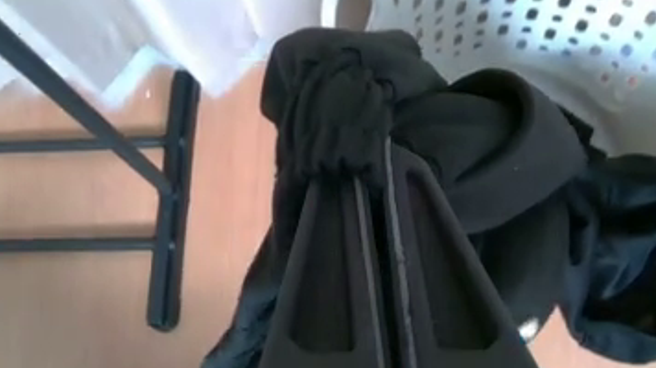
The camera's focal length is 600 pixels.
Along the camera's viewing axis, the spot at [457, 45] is 0.839 m out.
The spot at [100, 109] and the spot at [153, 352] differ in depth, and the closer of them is the spot at [153, 352].
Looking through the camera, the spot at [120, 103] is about 1.003 m away.
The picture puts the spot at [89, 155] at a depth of 0.972 m.
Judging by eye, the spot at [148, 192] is 0.939 m from the camera.
